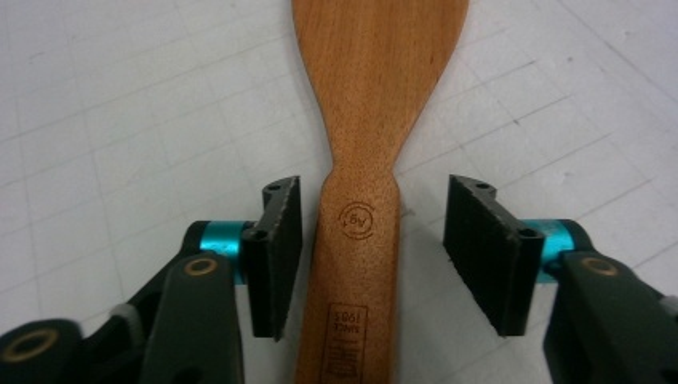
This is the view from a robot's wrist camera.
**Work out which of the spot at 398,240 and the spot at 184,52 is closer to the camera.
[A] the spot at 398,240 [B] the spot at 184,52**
A

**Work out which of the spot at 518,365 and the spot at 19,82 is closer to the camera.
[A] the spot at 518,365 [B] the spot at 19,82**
A

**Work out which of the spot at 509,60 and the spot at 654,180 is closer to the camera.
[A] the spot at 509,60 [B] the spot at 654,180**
B

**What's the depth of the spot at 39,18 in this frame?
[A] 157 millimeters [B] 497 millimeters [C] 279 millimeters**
A

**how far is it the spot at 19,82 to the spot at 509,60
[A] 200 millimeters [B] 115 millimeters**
A

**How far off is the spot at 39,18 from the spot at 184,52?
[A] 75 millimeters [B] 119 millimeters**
A

